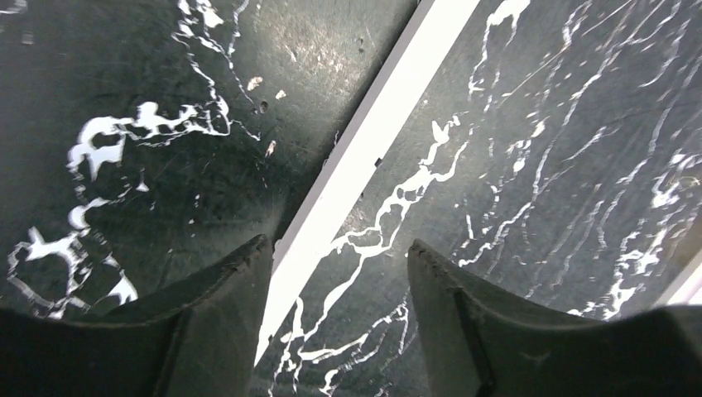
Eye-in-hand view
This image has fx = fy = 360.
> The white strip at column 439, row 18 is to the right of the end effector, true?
Yes
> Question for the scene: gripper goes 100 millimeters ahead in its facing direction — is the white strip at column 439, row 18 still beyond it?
No
